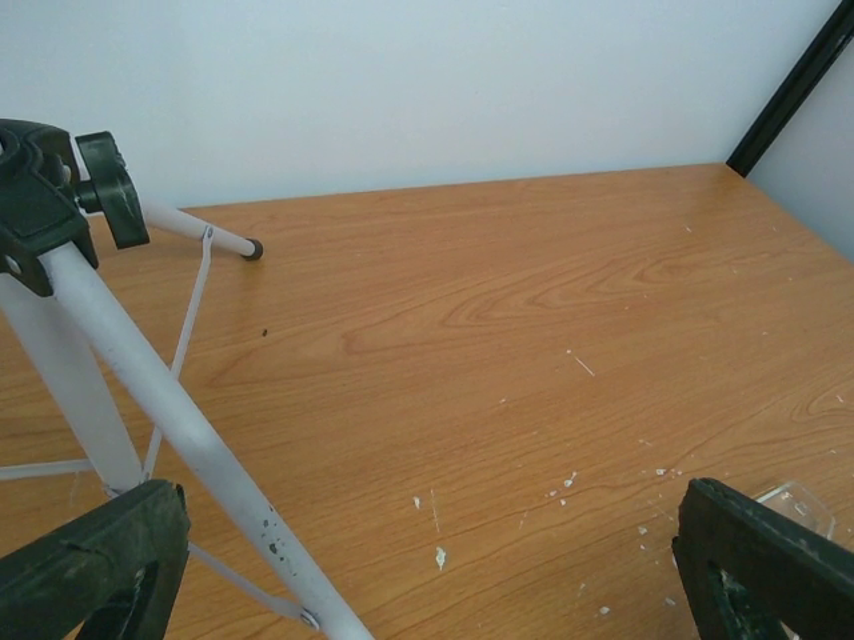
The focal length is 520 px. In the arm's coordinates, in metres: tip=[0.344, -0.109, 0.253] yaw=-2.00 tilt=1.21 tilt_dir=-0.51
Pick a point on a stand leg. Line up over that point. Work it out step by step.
Stand leg: pixel (84, 296)
Going straight down, the gripper lands: below the picture
Offset right in the picture ≈ -0.093 m
Offset up in the picture ≈ 0.064 m
Picture right, in the arm's axes = (cos(yaw), sin(yaw)) = (cos(-2.00), sin(-2.00)) = (-0.416, -0.909)
Picture up, in the arm's axes = (-sin(yaw), cos(yaw)) = (0.909, -0.416)
Move = offset right × picture right + offset up × picture up = -0.093 × (-0.416, -0.909) + 0.064 × (0.909, -0.416) = (0.097, 0.058) m
Target = tip + move = (0.344, -0.109) + (0.097, 0.058) = (0.441, -0.051) m
Distance to move = √(0.097² + 0.058²) = 0.113 m
Lined up already (within 0.02 m)? 0.113 ≥ 0.02, so no
